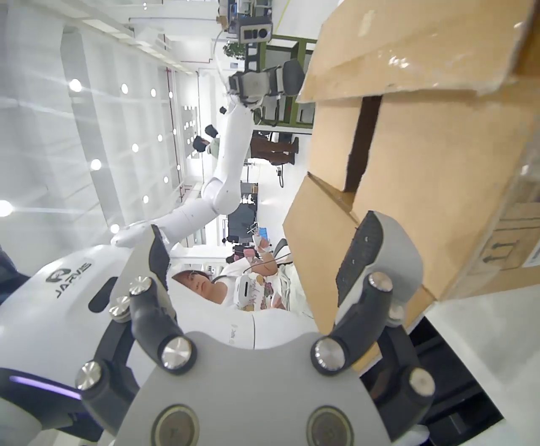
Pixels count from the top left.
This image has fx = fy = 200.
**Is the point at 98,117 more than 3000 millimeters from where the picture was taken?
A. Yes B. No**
A

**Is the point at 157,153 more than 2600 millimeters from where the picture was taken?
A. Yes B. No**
A

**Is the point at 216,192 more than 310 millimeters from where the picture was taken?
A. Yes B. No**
A

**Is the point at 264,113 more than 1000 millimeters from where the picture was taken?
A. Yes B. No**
A

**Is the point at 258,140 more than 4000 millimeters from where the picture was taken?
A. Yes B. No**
B

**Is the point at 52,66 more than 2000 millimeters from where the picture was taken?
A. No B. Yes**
B

